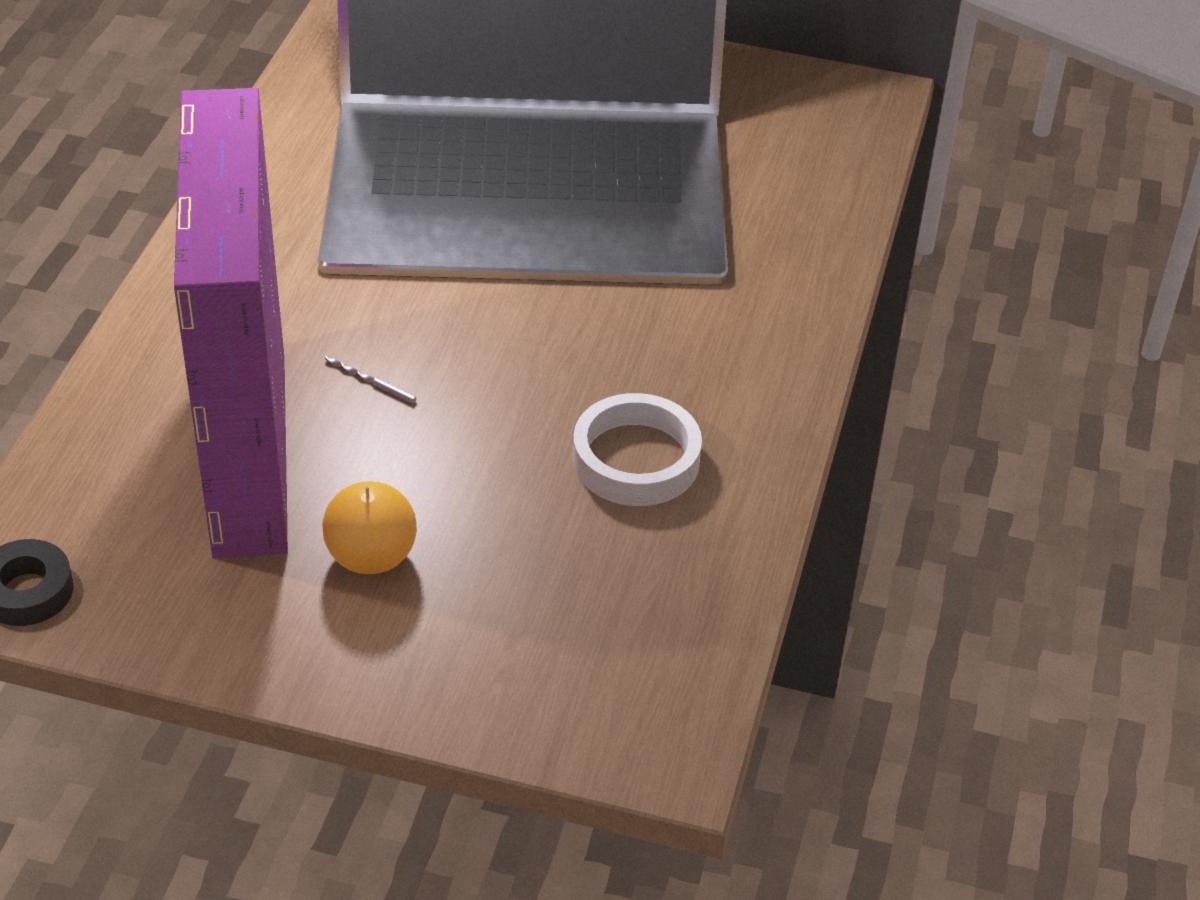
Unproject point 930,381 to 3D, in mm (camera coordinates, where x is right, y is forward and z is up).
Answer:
(471, 3036, 98)

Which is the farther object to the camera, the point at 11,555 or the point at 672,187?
the point at 672,187

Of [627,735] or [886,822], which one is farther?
[886,822]

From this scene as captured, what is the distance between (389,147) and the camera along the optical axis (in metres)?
1.852

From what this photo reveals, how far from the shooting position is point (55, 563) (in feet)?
4.898

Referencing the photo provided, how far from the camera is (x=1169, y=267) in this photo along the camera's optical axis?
2968mm

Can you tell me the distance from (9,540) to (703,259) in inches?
23.71

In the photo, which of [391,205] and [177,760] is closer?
[391,205]

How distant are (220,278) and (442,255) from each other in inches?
16.60

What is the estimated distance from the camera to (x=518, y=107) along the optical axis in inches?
74.82

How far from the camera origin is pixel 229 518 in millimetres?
1499

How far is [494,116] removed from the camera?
74.41 inches

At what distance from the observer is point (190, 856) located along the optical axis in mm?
2432

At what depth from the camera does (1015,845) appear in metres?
2.481

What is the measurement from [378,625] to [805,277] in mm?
505

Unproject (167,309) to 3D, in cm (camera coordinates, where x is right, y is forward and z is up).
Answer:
(-34.8, 171.3, 11.3)

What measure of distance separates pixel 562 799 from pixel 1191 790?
4.511 ft
